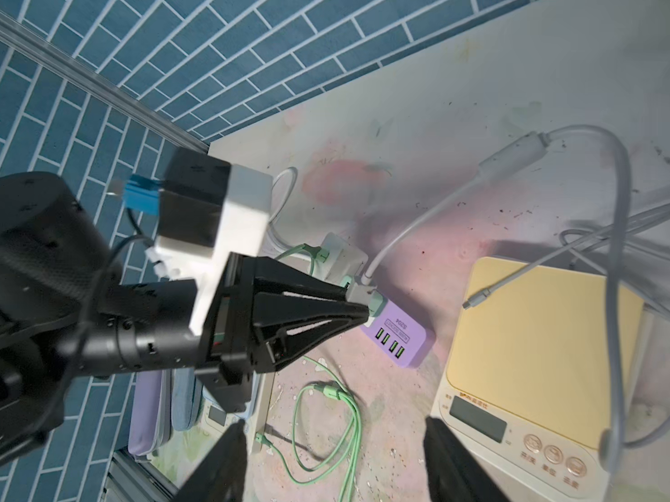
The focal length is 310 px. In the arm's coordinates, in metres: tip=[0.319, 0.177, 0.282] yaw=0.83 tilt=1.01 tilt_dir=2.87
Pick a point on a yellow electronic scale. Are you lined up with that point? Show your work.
Yellow electronic scale: pixel (544, 343)
Spot straight below the gripper: (488, 407)
Gap right in the picture: about 0.055 m
Gap up in the picture: about 0.049 m
Picture right, in the arm's axes = (cos(yaw), sin(yaw)) = (cos(0.83), sin(0.83)) = (0.675, 0.738)
Picture up, in the arm's axes = (-sin(yaw), cos(yaw)) = (-0.738, 0.675)
Move = gap right * picture right + gap up * picture up = 0.055 * (0.675, 0.738) + 0.049 * (-0.738, 0.675) = (0.001, 0.074) m
New position = tip + move = (0.319, 0.177) + (0.001, 0.074) = (0.320, 0.251) m
Length of the move = sqrt(0.001^2 + 0.074^2) = 0.074 m
Lined up (within 0.02 m)? 0.074 >= 0.02, so no
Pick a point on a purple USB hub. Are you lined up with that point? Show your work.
Purple USB hub: pixel (400, 335)
Spot straight below the gripper: (488, 407)
Gap right in the picture: about -0.076 m
Gap up in the picture: about 0.067 m
Picture right, in the arm's axes = (cos(yaw), sin(yaw)) = (cos(0.83), sin(0.83)) = (0.675, 0.738)
Picture up, in the arm's axes = (-sin(yaw), cos(yaw)) = (-0.738, 0.675)
Move = gap right * picture right + gap up * picture up = -0.076 * (0.675, 0.738) + 0.067 * (-0.738, 0.675) = (-0.101, -0.011) m
New position = tip + move = (0.319, 0.177) + (-0.101, -0.011) = (0.218, 0.166) m
Length of the move = sqrt((-0.101)^2 + (-0.011)^2) = 0.102 m
Lined up (within 0.02 m)? 0.102 >= 0.02, so no
